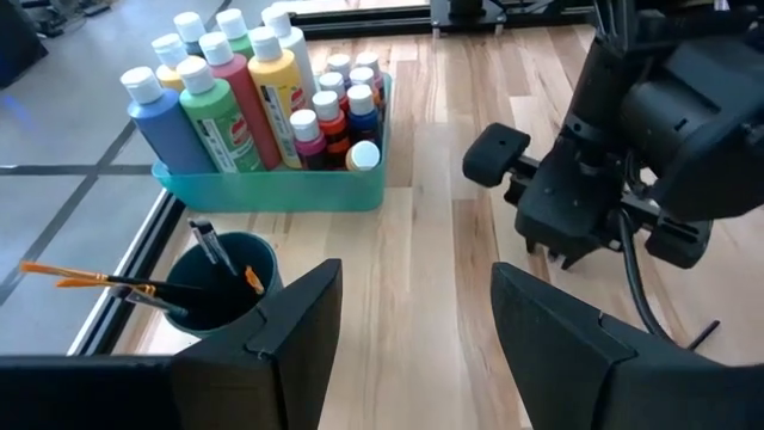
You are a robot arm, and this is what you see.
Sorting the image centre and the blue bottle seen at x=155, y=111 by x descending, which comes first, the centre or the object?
the centre
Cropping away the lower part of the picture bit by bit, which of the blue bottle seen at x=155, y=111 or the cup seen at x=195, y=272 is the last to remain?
the blue bottle
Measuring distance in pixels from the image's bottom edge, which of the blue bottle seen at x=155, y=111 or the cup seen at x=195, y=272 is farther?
the blue bottle
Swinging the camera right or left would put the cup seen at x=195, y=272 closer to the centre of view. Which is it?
left
